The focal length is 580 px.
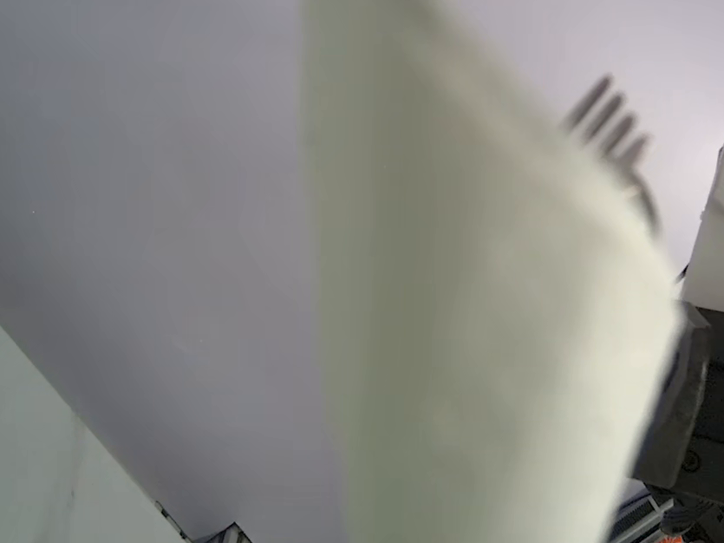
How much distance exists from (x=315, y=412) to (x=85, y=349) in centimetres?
23.6

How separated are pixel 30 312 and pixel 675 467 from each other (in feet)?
1.961

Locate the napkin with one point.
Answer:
[483,375]

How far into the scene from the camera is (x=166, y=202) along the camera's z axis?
0.599 metres

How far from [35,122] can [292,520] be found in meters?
0.469

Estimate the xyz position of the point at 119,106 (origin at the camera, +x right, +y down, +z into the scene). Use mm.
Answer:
(-220, -147, 573)

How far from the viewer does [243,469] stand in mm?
689

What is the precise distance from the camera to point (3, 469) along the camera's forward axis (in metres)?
0.482

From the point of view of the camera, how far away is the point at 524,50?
560 millimetres

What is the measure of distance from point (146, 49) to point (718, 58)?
1.889 ft

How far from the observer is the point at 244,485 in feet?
2.281

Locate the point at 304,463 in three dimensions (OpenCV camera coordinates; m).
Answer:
(-0.057, 0.196, 0.692)

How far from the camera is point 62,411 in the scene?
1.860 ft

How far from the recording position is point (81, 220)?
1.973 ft

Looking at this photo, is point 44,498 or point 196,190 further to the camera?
point 196,190

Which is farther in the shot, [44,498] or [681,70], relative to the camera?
[681,70]

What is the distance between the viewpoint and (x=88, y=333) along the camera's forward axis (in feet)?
2.075
